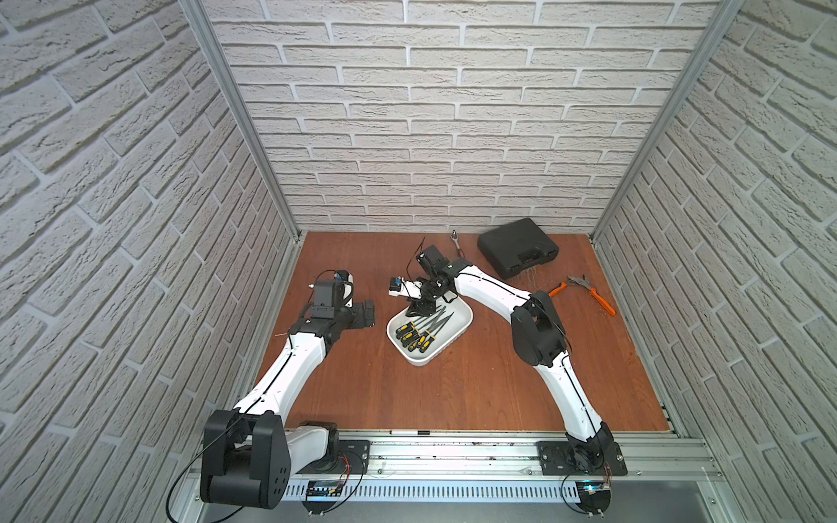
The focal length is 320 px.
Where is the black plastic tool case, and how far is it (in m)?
(511, 249), 1.139 m
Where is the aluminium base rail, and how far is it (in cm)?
(456, 470), 75.2 cm
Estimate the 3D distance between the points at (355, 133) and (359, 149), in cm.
5.7
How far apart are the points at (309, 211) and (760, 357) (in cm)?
131.2
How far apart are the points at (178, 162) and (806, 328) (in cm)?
126.2
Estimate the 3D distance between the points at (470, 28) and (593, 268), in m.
0.852
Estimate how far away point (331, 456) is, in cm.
67.6
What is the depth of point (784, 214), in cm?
59.7
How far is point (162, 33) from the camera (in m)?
0.640
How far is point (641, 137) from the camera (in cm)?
96.5
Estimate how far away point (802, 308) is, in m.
0.569
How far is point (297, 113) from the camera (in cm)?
90.6
